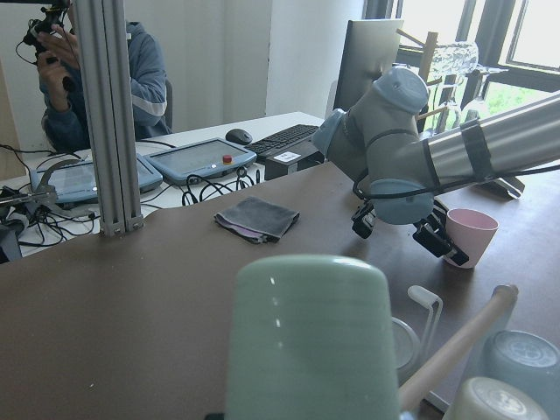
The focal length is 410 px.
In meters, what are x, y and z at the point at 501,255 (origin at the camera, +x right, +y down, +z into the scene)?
(0.408, 0.079, 0.749)

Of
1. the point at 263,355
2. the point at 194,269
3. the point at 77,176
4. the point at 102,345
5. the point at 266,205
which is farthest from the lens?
the point at 77,176

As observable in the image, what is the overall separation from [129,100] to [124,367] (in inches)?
15.44

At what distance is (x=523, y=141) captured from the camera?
0.467m

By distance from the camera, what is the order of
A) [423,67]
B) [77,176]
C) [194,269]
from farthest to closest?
[77,176], [423,67], [194,269]

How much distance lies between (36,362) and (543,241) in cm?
88.3

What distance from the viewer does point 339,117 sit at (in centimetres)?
67.5

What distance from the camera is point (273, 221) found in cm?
77.5

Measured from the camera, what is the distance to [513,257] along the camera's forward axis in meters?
0.743

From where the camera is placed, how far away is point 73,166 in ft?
3.687

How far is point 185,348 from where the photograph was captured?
49.7 cm

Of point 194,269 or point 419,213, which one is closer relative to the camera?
point 419,213

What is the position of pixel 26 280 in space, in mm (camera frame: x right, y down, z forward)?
(-365, 98, 583)

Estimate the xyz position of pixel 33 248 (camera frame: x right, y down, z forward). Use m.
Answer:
(-0.506, 0.073, 0.832)

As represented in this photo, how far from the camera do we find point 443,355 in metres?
0.288

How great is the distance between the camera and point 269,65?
2.426 metres

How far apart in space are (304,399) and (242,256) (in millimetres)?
591

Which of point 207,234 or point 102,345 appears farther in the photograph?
point 207,234

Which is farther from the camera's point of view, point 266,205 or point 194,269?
point 266,205

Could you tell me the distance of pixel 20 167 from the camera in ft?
3.639

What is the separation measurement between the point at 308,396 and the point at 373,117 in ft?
1.788

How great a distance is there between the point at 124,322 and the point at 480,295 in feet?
1.729

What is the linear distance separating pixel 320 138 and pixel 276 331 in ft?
2.041
